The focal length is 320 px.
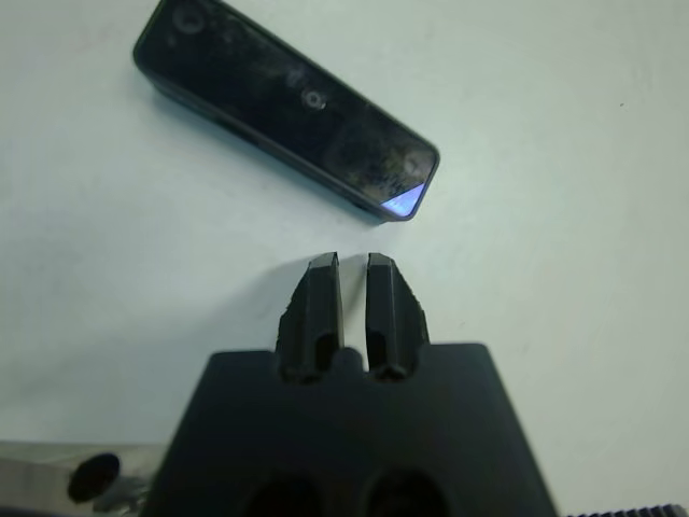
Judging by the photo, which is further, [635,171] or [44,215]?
[635,171]

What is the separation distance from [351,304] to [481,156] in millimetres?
75

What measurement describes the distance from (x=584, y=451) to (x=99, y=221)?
22.4cm

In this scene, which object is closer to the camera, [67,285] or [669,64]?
[67,285]

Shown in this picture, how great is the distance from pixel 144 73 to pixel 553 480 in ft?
0.742

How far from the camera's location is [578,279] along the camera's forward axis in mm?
143

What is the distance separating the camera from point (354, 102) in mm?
96

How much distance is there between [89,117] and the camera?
0.088 m

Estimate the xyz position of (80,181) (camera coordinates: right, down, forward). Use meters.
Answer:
(-0.078, -0.027, 0.090)

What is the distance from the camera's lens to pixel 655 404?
0.169 m

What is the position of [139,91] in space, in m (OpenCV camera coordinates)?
(-0.062, -0.053, 0.091)

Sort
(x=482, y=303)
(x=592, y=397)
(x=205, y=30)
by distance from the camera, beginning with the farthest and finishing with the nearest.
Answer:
(x=592, y=397) → (x=482, y=303) → (x=205, y=30)

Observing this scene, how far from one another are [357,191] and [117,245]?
73 millimetres

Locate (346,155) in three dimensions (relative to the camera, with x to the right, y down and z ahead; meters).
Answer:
(-0.003, -0.037, 0.097)

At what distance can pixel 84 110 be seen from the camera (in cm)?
8.8

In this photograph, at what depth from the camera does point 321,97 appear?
9.3cm

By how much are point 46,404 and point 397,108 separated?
0.480 feet

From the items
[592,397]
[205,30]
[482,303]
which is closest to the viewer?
[205,30]

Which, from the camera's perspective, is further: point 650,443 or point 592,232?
point 650,443

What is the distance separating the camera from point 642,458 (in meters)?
0.172

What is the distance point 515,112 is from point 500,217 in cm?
4.1

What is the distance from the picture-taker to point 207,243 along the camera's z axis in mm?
101

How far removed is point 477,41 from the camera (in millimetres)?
117
